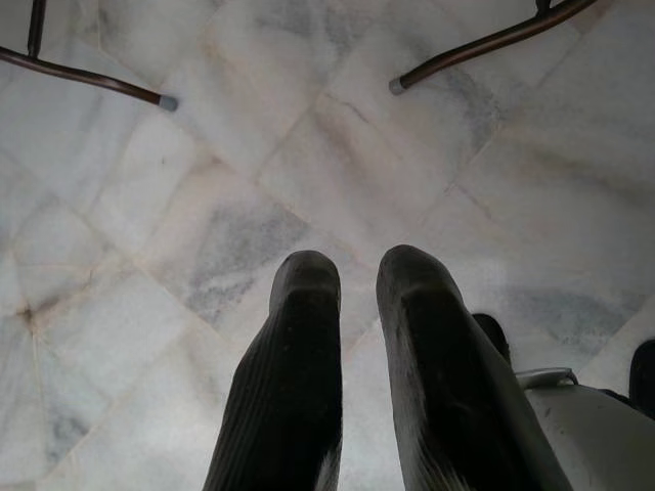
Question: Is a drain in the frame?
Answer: Nope.

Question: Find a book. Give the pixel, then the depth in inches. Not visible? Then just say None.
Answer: None

